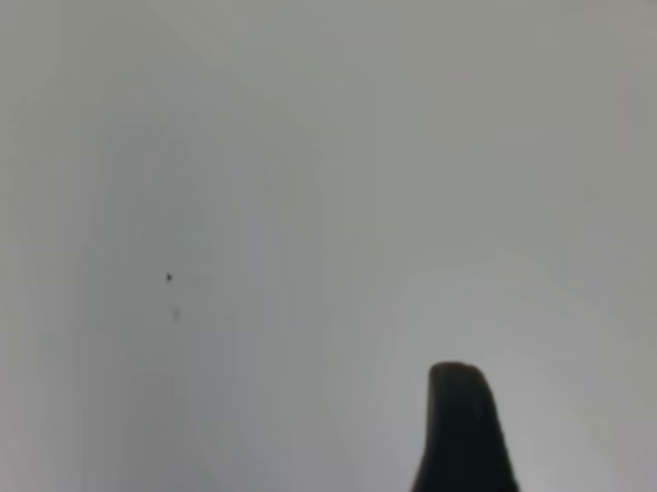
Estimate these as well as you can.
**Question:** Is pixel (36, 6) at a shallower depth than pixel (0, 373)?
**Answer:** no

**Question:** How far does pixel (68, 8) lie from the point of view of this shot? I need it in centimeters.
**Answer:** roughly 54.8 cm

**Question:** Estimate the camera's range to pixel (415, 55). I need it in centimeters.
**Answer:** roughly 52.6 cm

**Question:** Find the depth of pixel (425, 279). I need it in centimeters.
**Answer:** roughly 47.7 cm

